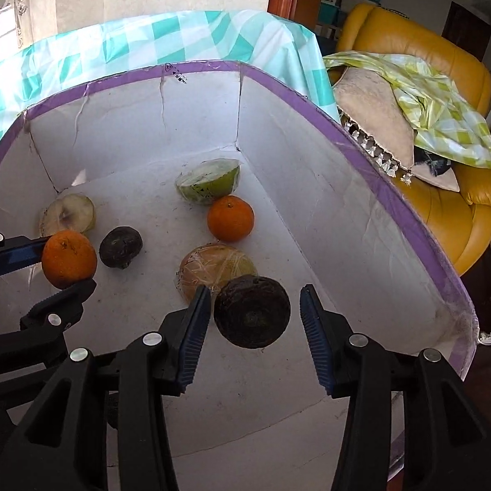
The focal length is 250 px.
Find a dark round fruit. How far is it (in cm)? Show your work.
Location: (252, 306)
Edge pixels: (214, 306), (289, 317)
Size in pixels = sqrt((289 - 214)**2 + (317 - 306)**2) = 76 px
True size ~ 3.4 cm
Distance from the camera = focal length * true size / size in pixels = 250 * 3.4 / 76 = 11.2 cm
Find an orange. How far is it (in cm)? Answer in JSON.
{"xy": [69, 254], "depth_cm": 11.5}
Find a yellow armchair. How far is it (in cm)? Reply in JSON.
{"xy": [462, 221], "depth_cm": 61.6}
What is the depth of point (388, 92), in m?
0.605
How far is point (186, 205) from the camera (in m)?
0.244
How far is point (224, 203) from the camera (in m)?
0.211
